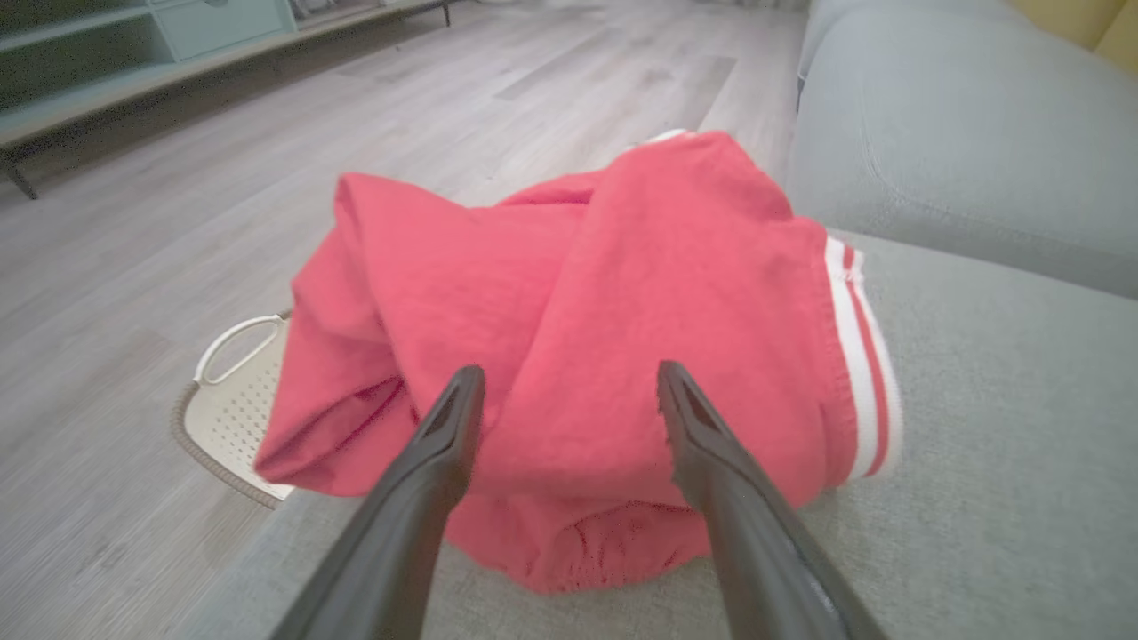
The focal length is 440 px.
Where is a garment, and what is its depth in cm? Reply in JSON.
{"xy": [645, 263], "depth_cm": 12.8}
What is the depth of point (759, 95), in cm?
158.6
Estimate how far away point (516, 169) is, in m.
1.149
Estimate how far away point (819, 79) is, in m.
0.923
